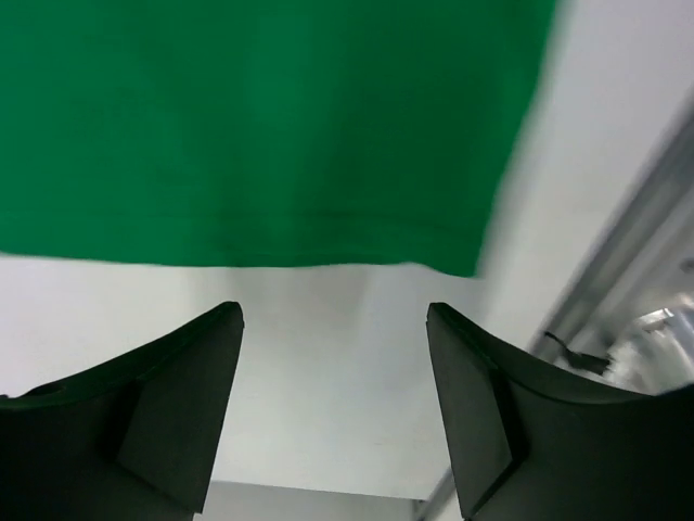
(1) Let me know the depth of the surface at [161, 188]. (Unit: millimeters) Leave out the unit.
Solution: 170
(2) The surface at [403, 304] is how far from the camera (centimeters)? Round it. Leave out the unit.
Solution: 21
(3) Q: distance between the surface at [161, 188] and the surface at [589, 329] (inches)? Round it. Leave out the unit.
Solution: 8
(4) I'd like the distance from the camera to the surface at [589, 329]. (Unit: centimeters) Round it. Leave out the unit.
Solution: 21
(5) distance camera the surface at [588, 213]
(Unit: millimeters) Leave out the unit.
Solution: 175
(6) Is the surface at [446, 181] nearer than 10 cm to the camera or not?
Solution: No
